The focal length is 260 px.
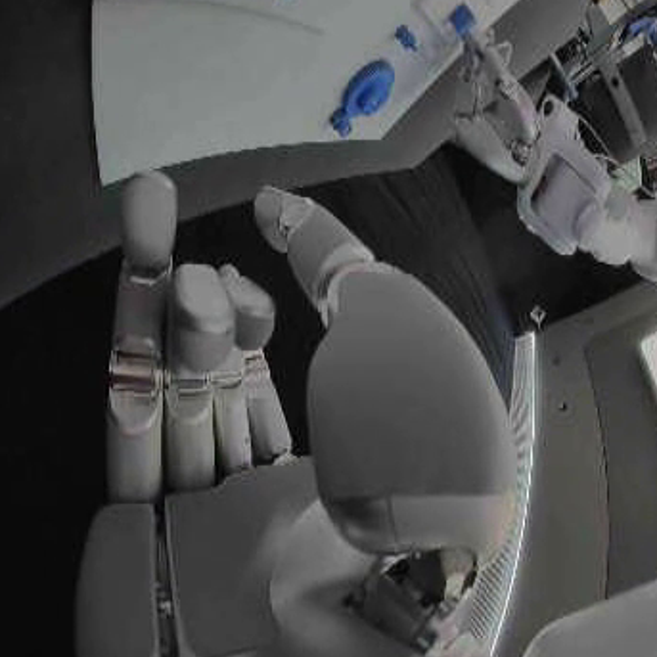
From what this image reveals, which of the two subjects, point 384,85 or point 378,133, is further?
point 378,133

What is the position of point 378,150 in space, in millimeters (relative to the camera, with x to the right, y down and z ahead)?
(103, -273, 452)

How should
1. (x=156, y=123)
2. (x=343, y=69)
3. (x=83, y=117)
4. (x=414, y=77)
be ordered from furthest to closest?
(x=414, y=77) → (x=343, y=69) → (x=156, y=123) → (x=83, y=117)

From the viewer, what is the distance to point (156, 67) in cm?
9.1

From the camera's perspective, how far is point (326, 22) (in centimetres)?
13.1

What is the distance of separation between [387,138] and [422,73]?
0.169 meters

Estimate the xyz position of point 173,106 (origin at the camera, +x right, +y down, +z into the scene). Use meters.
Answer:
(-0.098, -0.116, 0.123)

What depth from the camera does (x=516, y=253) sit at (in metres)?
2.331

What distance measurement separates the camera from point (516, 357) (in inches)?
102.37

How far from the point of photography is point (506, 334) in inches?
96.82

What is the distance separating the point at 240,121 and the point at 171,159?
6.3cm

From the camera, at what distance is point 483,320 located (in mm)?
1966

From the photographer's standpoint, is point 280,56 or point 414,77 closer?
point 280,56

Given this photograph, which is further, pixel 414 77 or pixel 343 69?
pixel 414 77

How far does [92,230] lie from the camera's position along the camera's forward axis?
16.3cm

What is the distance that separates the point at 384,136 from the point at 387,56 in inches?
8.63

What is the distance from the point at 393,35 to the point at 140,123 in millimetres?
218

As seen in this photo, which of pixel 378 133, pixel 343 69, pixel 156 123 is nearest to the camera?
pixel 156 123

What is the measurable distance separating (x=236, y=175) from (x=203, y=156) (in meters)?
0.073

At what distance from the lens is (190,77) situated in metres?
0.113

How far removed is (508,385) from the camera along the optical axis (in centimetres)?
226.5

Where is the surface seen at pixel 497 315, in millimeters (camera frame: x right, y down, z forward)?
(1668, -86, 2281)

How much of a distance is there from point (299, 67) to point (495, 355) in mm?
2443
